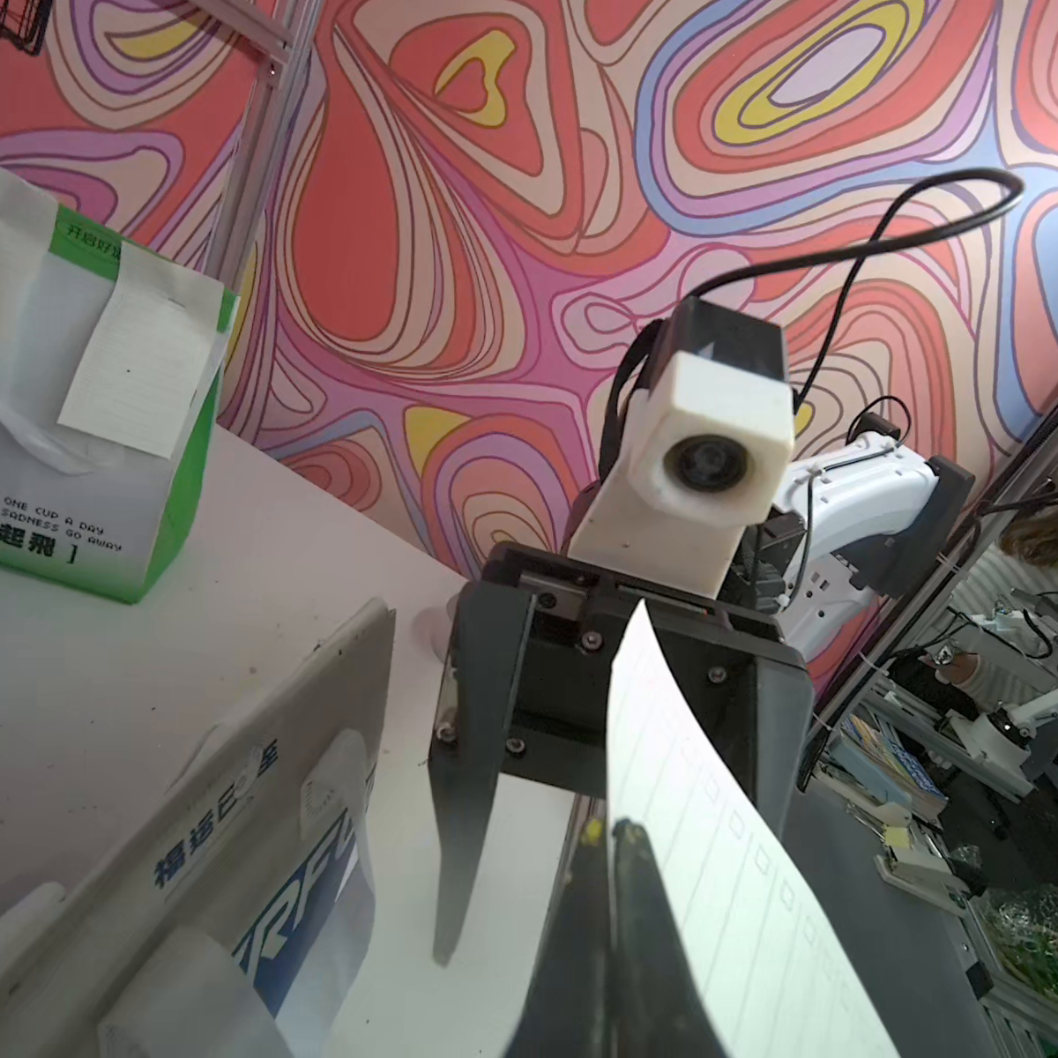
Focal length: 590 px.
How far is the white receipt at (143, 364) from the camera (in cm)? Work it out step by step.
Actual span ≈ 13.7 cm
Endpoints: (115, 441), (180, 266)
Apparent span = √((180 - 115)² + (441 - 266)²) = 187 px
Depth = focal length × actual span / apparent span = 590 × 13.7 / 187 = 43.2 cm
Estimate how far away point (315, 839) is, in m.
0.24
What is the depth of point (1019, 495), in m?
0.74
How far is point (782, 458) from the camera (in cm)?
14.6
